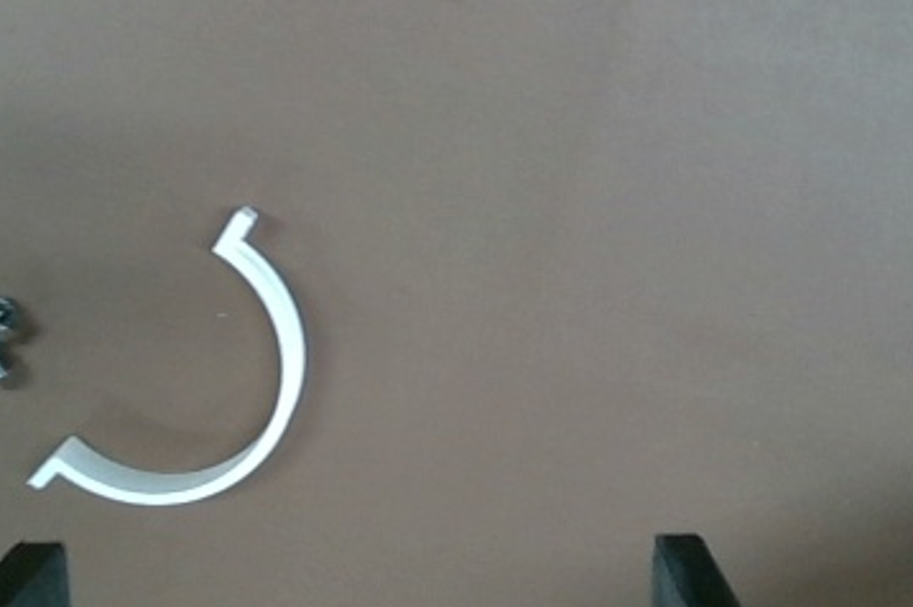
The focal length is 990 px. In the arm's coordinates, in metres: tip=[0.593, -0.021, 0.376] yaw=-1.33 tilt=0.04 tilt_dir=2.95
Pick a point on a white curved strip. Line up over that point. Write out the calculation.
White curved strip: at (77, 462)
Going straight down, the gripper lands at: (423, 211)
Offset right in the picture ≈ -0.196 m
Offset up in the picture ≈ -0.136 m
Picture right, in the arm's axes = (cos(yaw), sin(yaw)) = (cos(-1.33), sin(-1.33)) = (0.238, -0.971)
Picture up, in the arm's axes = (-sin(yaw), cos(yaw)) = (0.971, 0.238)
Move = offset right × picture right + offset up × picture up = -0.196 × (0.238, -0.971) + (-0.136) × (0.971, 0.238) = (-0.179, 0.158) m
New position = tip + move = (0.593, -0.021) + (-0.179, 0.158) = (0.414, 0.137) m
Distance to move = √((-0.179)² + 0.158²) = 0.239 m
Already lined up (within 0.02 m)? 0.239 ≥ 0.02, so no
